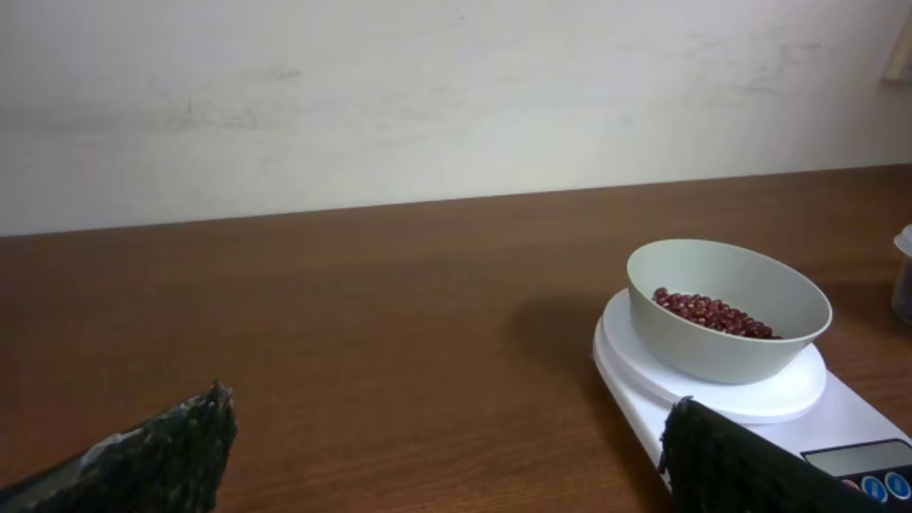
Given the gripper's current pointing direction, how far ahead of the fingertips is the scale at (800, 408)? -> About 14.0 cm
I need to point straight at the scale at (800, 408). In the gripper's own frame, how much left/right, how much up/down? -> 21.0 cm right, then 13.3 cm down
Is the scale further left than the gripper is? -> No
